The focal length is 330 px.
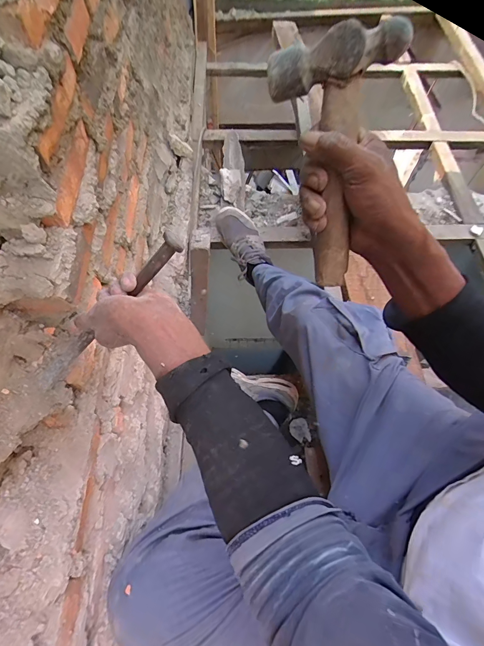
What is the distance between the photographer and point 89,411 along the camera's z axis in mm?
505

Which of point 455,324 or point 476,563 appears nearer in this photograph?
point 476,563

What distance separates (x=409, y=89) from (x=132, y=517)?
1.753 metres

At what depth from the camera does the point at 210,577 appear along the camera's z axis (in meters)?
0.433

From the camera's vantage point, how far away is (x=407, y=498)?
44.1cm

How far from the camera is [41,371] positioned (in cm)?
46.1

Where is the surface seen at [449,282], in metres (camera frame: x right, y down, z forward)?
(0.206, -0.040, 0.330)

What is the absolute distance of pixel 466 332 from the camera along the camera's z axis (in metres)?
0.348

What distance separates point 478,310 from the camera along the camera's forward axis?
34.6cm

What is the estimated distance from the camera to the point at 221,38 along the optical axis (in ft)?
6.037

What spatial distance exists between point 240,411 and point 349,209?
0.215 meters

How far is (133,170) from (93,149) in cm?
20.8

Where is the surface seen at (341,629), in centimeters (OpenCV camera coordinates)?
(6.1, 18.7, 20.2)

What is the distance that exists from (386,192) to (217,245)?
84.7 cm

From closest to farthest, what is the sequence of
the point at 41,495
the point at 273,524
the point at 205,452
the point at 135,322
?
the point at 273,524
the point at 205,452
the point at 135,322
the point at 41,495

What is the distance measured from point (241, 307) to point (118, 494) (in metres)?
1.398

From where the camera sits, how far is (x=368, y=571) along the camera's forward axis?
239mm

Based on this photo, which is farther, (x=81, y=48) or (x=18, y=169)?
(x=81, y=48)

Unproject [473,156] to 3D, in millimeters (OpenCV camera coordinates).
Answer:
(1549, -1111, 2222)

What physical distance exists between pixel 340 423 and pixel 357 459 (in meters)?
0.074

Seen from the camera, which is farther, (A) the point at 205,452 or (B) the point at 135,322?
(B) the point at 135,322

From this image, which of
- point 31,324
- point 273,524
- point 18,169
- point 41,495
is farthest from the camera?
point 31,324

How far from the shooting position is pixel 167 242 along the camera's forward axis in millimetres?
370
